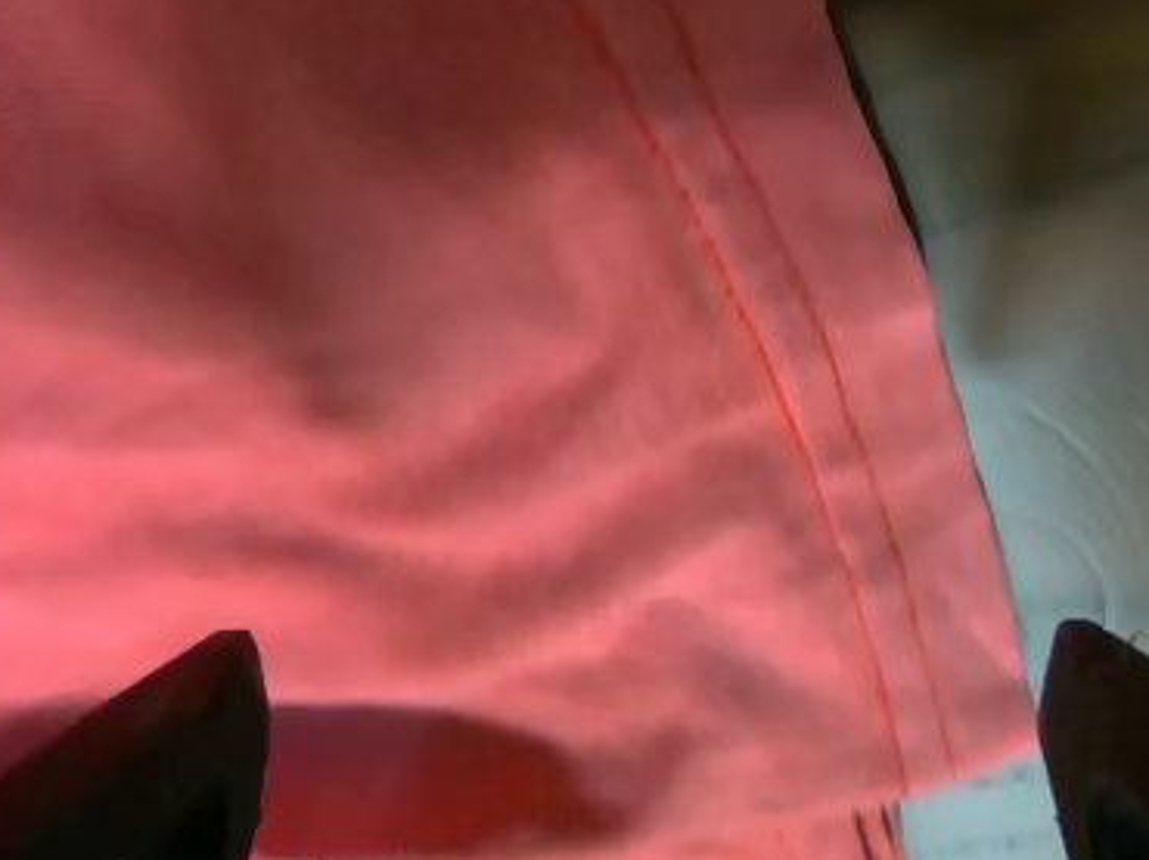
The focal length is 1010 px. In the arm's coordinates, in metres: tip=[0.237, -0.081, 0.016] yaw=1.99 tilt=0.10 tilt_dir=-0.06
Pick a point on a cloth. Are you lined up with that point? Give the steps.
Cloth: at (293, 280)
Spot straight below the gripper: (658, 502)
Offset right in the image ≈ -0.040 m
Offset up in the image ≈ 0.028 m
Image right, in the arm's axes = (cos(yaw), sin(yaw)) = (cos(1.99), sin(1.99)) = (-0.407, 0.913)
Image up, in the arm's axes = (-sin(yaw), cos(yaw)) = (-0.913, -0.407)
Move = offset right × image right + offset up × image up = -0.040 × (-0.407, 0.913) + 0.028 × (-0.913, -0.407) = (-0.009, -0.048) m
Target = tip + move = (0.237, -0.081) + (-0.009, -0.048) = (0.228, -0.129) m
Length of the move = √((-0.009)² + (-0.048)²) = 0.049 m
Lined up (within 0.02 m)? 0.049 ≥ 0.02, so no
